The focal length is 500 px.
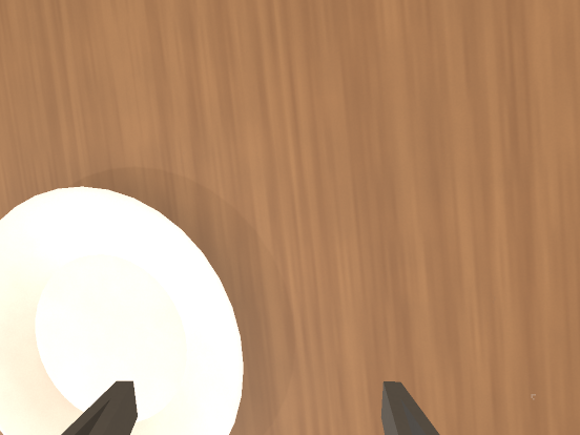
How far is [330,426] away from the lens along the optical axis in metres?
0.253

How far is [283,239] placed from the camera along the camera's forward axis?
9.80 inches

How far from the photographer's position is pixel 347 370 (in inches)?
9.73

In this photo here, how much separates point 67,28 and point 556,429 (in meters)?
0.314

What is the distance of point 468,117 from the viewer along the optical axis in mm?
218

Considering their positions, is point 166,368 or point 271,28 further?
point 166,368

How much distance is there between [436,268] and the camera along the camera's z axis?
0.229 m

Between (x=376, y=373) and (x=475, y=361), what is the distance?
47mm

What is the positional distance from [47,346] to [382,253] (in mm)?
204

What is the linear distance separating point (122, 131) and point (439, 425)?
0.220m

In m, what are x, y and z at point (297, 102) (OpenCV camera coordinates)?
(0.004, -0.055, 0.239)

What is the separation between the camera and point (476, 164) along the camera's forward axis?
8.64 inches

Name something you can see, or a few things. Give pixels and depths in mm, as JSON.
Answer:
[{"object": "plate", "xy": [100, 324], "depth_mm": 281}]

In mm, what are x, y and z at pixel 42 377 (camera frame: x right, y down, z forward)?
(-146, 95, 295)

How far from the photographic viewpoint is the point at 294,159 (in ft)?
0.796

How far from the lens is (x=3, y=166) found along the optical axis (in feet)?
0.959

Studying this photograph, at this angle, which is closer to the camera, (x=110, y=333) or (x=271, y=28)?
(x=271, y=28)

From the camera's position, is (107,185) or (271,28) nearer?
(271,28)
